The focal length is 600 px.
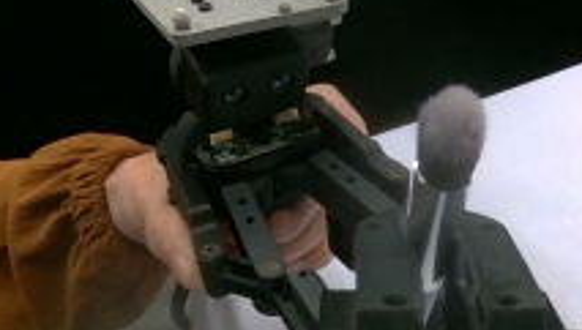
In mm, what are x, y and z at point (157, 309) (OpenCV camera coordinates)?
(-364, 403, 1673)

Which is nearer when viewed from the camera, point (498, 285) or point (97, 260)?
point (498, 285)

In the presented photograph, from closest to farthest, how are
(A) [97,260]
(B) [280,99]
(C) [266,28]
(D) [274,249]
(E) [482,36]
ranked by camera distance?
(D) [274,249], (C) [266,28], (B) [280,99], (A) [97,260], (E) [482,36]

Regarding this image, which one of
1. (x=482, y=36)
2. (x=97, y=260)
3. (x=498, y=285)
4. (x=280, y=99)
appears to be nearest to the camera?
(x=498, y=285)

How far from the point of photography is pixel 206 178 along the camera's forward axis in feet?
0.767

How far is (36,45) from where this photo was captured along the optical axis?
873 millimetres

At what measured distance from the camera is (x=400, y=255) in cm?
8.8

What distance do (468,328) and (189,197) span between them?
0.500 ft

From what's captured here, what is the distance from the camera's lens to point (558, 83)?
0.512m

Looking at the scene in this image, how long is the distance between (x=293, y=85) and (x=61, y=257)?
175mm

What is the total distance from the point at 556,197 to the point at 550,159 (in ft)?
0.171

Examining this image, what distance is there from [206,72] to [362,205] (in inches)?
2.92

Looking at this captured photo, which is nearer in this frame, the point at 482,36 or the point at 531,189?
the point at 531,189

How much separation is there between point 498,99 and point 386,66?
0.342 meters

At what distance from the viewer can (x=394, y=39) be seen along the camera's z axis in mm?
842

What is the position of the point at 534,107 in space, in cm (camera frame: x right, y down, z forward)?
(20.6, -4.9, 48.5)

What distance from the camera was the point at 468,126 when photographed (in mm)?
77

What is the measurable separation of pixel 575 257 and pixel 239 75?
0.207 meters

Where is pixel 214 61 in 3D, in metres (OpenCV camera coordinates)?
(-0.027, -0.037, 0.227)

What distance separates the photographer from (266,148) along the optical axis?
23.8 cm

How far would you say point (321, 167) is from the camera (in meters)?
0.236

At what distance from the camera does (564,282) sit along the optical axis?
29.1cm

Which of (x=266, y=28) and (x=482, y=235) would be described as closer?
(x=482, y=235)
